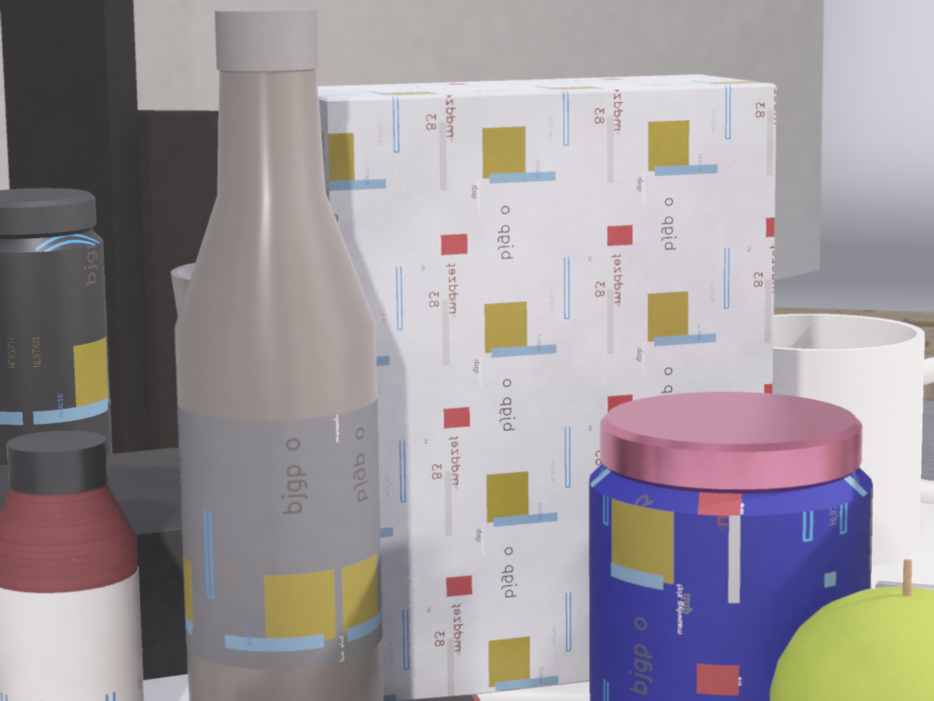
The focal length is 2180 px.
Pick the farther one: the spot at (760,387) or the spot at (16,424).
The spot at (16,424) is more distant.
How far off is the jar at pixel (719,540) from whoever took this picture? No need to be exact.
That's 631 mm.
What is the depth separation between the spot at (482,215) and the spot at (650,71), the farther of the two? No need to be exact.
Just about 4471 mm.
Please verify whether the lens is less than 900 mm from the bottle at pixel (67,575). Yes or no?
Yes.
Tell me if the box at pixel (536,331) is nearer to the camera than 400 mm. Yes or no?
No.
i need the depth for the spot at (57,189)
No need to be exact.
The camera is 925 mm from the spot at (57,189).
